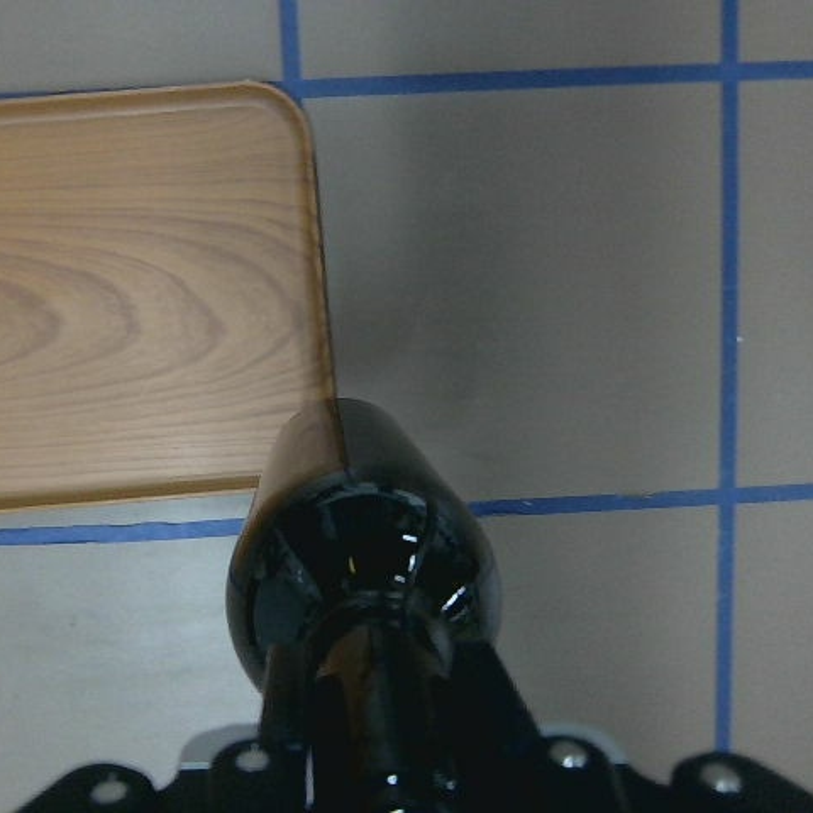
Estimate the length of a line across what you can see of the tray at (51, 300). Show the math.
Actual size ≈ 22.4 cm
Edge pixels: (29, 99), (63, 503)
Size in pixels = √((63 − 29)² + (503 − 99)²) = 405 px
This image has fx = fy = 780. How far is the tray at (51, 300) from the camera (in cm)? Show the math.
Distance from the camera = focal length × actual size ÷ size in pixels = 780 × 22.4 ÷ 405 = 43.1 cm
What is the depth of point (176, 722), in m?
0.473
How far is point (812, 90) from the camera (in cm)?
43.7
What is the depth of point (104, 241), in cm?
43.5
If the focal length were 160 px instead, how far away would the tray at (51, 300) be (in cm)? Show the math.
Distance from the camera = focal length × actual size ÷ size in pixels = 160 × 22.4 ÷ 405 = 8.8 cm
